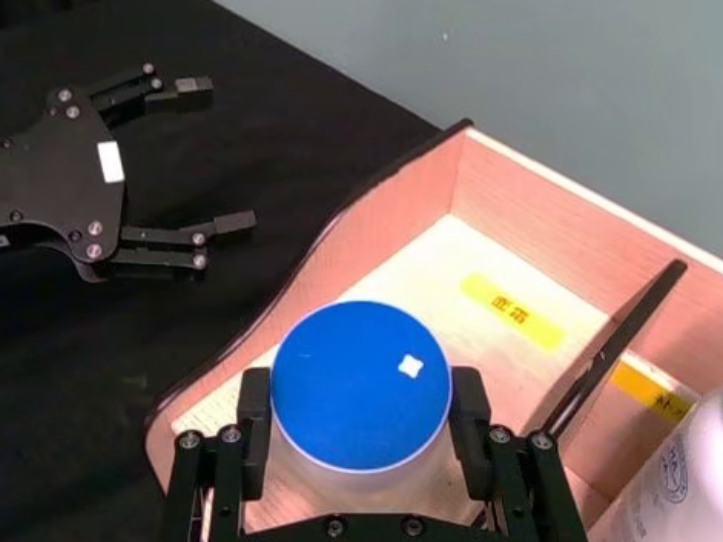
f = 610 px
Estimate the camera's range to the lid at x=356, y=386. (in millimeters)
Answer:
In camera coordinates, the lid at x=356, y=386 has a depth of 155 mm.
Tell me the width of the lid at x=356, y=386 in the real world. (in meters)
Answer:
The lid at x=356, y=386 is approximately 0.046 m in width.
